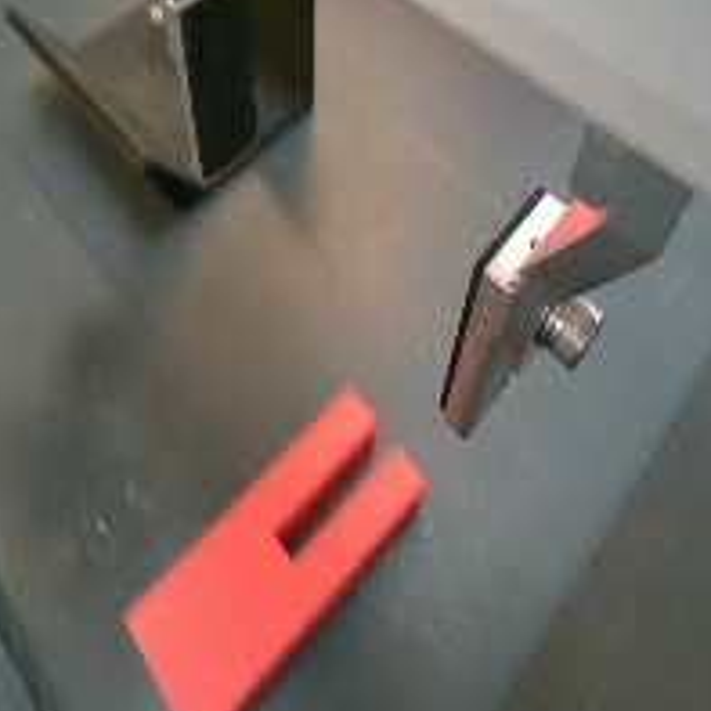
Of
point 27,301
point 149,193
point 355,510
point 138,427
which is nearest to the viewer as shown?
point 355,510

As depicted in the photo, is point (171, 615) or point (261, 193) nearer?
point (171, 615)

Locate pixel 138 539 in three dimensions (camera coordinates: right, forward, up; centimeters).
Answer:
(-8.0, 20.0, -5.1)

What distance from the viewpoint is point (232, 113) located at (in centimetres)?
16.3

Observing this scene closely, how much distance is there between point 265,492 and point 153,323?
0.285 feet

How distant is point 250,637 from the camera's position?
175mm

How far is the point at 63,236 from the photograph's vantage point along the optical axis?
0.849 ft

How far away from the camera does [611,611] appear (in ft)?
0.602

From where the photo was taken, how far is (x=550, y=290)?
0.107m

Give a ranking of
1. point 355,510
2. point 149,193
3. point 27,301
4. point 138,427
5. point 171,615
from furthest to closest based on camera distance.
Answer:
point 149,193
point 27,301
point 138,427
point 355,510
point 171,615

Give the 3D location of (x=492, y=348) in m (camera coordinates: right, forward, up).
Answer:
(0.029, 0.122, 0.001)

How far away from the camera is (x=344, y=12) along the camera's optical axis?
13.70 inches

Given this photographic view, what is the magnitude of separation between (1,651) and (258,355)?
122mm

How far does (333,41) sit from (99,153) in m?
0.144

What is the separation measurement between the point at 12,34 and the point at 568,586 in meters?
0.369

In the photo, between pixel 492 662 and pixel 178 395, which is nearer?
pixel 492 662

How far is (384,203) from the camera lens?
11.06 inches

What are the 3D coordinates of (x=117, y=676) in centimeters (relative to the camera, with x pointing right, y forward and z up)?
(-8.0, 18.0, -8.1)

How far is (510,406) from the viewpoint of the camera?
23.6 centimetres

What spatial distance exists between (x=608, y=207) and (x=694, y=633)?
0.386ft

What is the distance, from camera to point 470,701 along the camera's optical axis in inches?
7.36

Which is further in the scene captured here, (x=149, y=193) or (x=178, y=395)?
(x=149, y=193)
